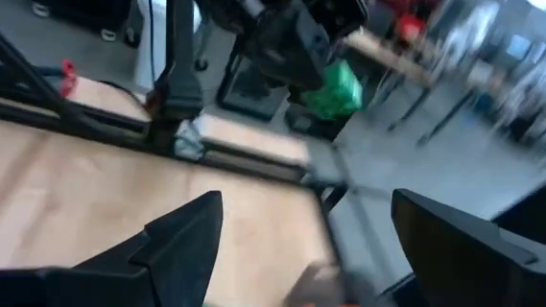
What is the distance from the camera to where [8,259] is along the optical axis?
37.3 centimetres

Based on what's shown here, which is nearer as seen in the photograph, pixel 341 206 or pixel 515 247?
pixel 515 247

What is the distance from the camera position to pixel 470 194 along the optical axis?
3365mm

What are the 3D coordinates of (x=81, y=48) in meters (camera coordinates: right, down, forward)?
(-1.291, -0.707, 2.067)

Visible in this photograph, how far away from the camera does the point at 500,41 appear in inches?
143.67

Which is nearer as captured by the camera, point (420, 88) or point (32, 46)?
point (32, 46)

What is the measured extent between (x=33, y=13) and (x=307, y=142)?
216.1 cm

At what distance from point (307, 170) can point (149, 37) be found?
166.4 cm

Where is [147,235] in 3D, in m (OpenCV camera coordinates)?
(-0.028, 0.018, 0.068)

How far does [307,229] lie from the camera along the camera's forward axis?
64.2 cm

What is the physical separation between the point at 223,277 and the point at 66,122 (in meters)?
0.381

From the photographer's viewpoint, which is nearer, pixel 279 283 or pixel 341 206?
pixel 279 283

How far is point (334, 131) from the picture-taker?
2.714m

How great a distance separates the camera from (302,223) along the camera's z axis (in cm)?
65.1

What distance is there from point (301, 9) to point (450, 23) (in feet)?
13.909

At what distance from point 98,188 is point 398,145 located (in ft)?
11.197

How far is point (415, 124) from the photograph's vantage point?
4140 mm

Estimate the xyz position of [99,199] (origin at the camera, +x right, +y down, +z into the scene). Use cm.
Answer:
(-26.9, 7.1, 48.2)

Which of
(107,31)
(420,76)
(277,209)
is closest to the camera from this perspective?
(277,209)

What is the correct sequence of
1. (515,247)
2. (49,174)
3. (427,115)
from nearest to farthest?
(515,247), (49,174), (427,115)

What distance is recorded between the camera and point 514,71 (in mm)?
3770

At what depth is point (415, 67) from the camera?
331.9 centimetres

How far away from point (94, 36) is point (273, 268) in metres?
2.387
